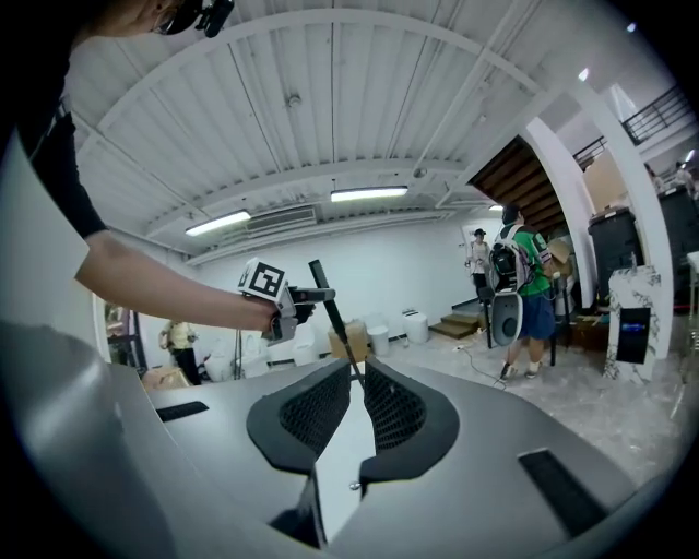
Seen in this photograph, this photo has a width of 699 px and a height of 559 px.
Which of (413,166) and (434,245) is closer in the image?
(413,166)

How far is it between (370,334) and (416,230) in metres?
2.594

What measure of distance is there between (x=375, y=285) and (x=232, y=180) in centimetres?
307.1

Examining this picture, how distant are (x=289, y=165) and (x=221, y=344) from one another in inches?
140.07

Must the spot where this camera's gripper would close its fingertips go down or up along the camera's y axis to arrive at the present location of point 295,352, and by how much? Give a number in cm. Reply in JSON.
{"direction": "down", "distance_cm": 115.3}

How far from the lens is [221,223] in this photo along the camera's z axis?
2.006 meters

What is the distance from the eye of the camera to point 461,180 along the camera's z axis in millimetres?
2368

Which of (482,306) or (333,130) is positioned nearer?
(333,130)

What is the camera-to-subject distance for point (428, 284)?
11.841ft

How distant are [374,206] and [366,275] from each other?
4.966 ft

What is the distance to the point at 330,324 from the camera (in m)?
3.274

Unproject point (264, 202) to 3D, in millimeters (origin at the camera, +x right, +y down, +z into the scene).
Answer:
(-1560, -1265, 2381)

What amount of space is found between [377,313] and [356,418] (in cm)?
264.0

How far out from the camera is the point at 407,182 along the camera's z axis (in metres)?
2.412

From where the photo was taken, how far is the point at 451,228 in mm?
3859

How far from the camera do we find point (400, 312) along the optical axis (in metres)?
3.463

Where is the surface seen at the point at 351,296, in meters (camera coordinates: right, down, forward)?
(-0.161, 0.368, 3.392)

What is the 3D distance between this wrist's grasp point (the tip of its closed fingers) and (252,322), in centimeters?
23.3

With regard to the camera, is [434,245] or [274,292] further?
[434,245]

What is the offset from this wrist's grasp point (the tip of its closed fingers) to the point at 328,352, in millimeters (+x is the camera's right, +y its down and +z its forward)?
(-625, 1457, 3090)

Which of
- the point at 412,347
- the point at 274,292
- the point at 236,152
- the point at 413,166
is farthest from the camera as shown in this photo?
the point at 412,347

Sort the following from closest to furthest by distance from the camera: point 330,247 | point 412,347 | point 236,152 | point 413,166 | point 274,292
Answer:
1. point 274,292
2. point 236,152
3. point 413,166
4. point 412,347
5. point 330,247

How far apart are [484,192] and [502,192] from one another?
0.370 m

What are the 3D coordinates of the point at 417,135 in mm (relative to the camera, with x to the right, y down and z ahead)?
(748, -1825, 1652)

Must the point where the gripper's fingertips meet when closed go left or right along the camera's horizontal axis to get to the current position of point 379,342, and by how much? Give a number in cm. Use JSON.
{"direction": "right", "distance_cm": 36.7}

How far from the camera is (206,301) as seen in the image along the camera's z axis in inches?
8.02

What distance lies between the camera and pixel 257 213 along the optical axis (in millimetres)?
2305
